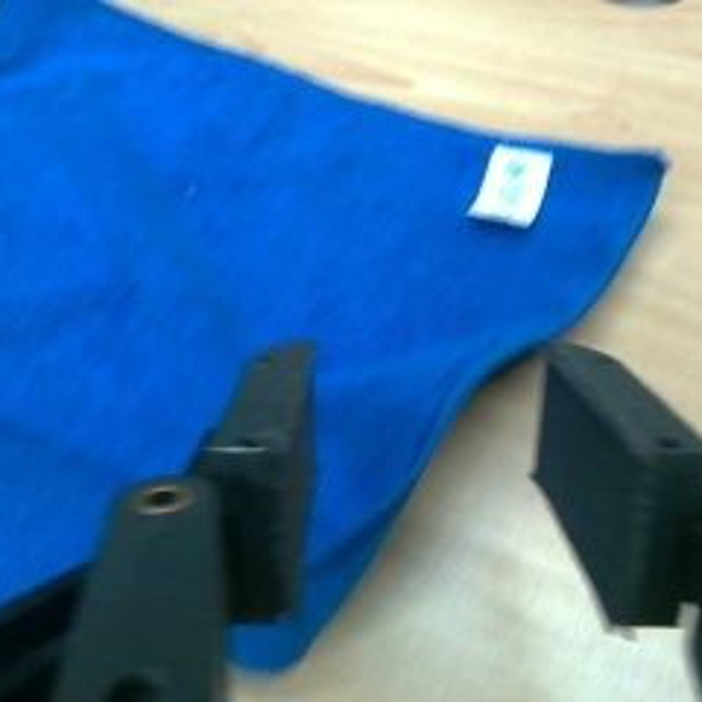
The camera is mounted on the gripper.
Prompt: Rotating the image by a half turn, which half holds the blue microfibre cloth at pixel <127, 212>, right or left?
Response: Right

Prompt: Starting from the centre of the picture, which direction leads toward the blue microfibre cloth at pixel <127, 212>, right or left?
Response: Left

